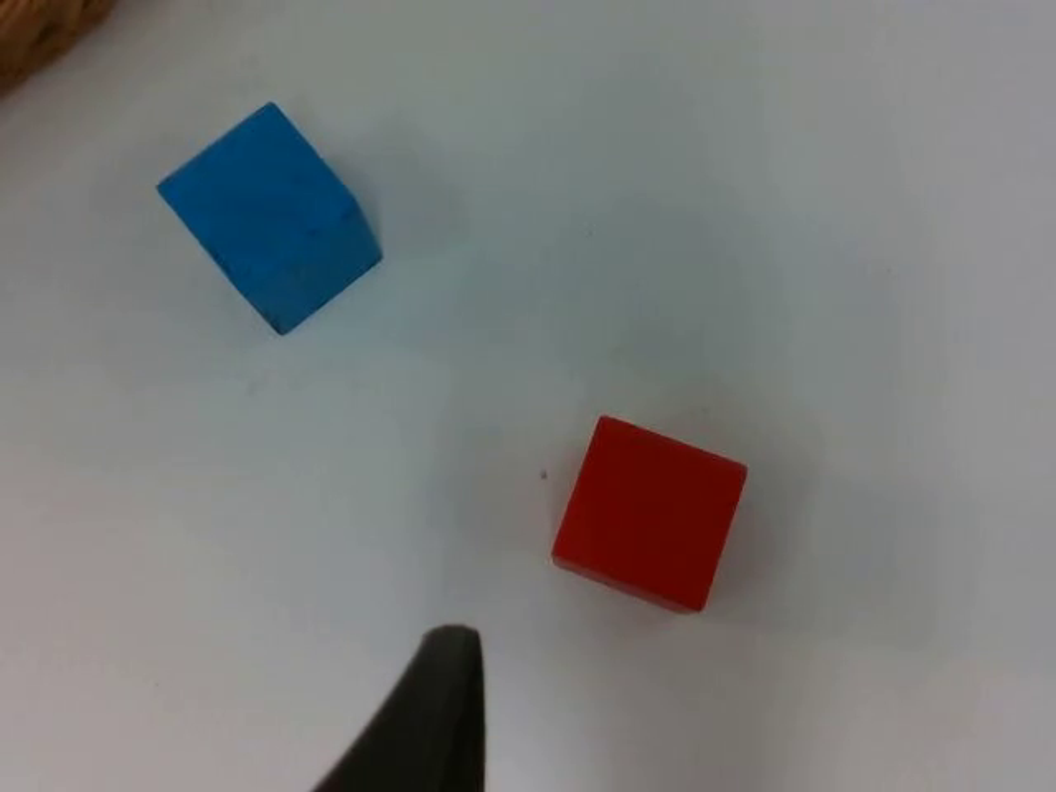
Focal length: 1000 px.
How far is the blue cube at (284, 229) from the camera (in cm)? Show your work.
Physical span ~ 6.5 cm
Edge pixels: (215, 143), (336, 293)
Apparent span = sqrt((336 - 215)**2 + (293 - 143)**2) = 193 px
Distance from the camera = focal length * physical span / apparent span = 1000 * 6.5 / 193 = 33.7 cm
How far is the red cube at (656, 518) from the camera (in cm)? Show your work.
Physical span ~ 4.7 cm
Edge pixels: (575, 489), (723, 542)
Apparent span = sqrt((723 - 575)**2 + (542 - 489)**2) = 157 px
Distance from the camera = focal length * physical span / apparent span = 1000 * 4.7 / 157 = 29.9 cm
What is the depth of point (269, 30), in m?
0.40
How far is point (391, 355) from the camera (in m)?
0.37
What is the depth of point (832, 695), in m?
0.34
